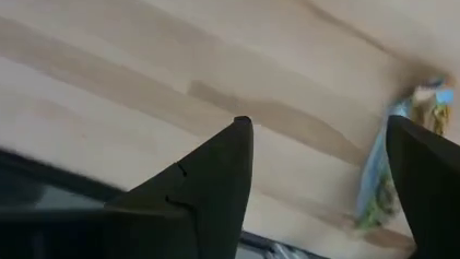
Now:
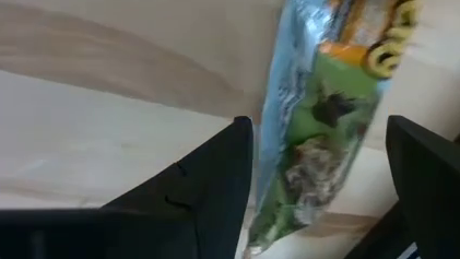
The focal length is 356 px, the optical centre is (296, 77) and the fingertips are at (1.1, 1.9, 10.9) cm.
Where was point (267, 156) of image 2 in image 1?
[367, 187]
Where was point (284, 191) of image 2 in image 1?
[376, 204]
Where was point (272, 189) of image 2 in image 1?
[368, 205]
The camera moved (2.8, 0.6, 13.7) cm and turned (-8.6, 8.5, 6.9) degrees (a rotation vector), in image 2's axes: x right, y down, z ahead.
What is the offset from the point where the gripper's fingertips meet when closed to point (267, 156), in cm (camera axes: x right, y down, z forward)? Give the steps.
Match in image 1: (367, 187)
Lens distortion: small
Without the rotation = (367, 187) rotated by (8.6, -8.5, -6.9) degrees = (321, 123)
Parallax in x = 321 - 267 = 54 px
Pixels from centre = 321 - 296 = 25 px
Depth = (focal length * move right - pixels from centre * move ahead) / parallax = (356 * 2.8 - 25 * 13.7) / 54 = (996.8 - 342.5) / 54 = 654.3 / 54 = 12.1 cm
Right of the camera = (x - centre x) * depth / focal length = (267 - 296) * 12.1 / 356 = -1.0 cm
Down from the camera = (y - centre y) * depth / focal length = (156 - 77) * 12.1 / 356 = 2.7 cm
From the fingertips = (right, down, depth) - fingertips = (-1.0, 2.7, 12.1) - (1.1, 1.9, 10.9) = (-2.1, 0.8, 1.2) cm
Between the fingers? maybe
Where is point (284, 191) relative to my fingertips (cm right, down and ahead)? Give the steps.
Match in image 1: (376, 204)
Lens distortion: small
Without the rotation = (376, 204) rotated by (8.6, -8.5, -6.9) degrees = (331, 138)
Parallax in y = 138 - 191 = -53 px
Pixels from centre = 138 - 77 = 61 px
Depth = (focal length * move down - pixels from centre * move ahead) / parallax = (356 * 0.6 - 61 * 13.7) / (-53) = (213.6 - 835.7) / (-53) = -622.1 / (-53) = 11.7 cm
Right of the camera = (x - centre x) * depth / focal length = (284 - 296) * 11.7 / 356 = -0.4 cm
Down from the camera = (y - centre y) * depth / focal length = (191 - 77) * 11.7 / 356 = 3.7 cm
From the fingertips = (right, down, depth) - fingertips = (-0.4, 3.7, 11.7) - (1.1, 1.9, 10.9) = (-1.5, 1.8, 0.8) cm
Between the fingers? no
